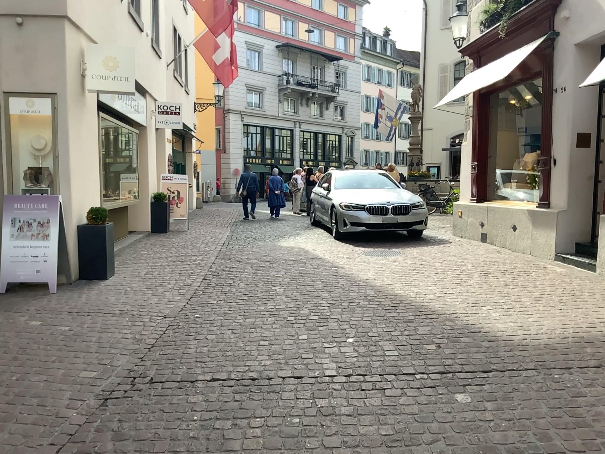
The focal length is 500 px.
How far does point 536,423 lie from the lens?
2594 mm

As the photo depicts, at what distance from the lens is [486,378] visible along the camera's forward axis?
3.14 m

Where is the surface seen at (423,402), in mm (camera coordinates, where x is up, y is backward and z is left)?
(-1000, -2891, -719)

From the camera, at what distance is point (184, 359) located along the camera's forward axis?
3.75 meters

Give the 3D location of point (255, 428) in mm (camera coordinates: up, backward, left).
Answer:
(-1068, -2688, 225)

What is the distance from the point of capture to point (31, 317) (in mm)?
4750

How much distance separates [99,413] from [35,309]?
2.52 meters

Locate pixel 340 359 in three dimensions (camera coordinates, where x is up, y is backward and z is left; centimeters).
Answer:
(-94, -360, -30)

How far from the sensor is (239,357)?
12.3 ft

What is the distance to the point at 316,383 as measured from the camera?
3227 millimetres

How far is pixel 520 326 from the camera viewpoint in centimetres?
408

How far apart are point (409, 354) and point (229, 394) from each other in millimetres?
1322

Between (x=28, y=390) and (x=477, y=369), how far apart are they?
2.89 meters

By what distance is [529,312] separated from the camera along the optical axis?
444 cm

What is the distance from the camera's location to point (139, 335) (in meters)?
4.32
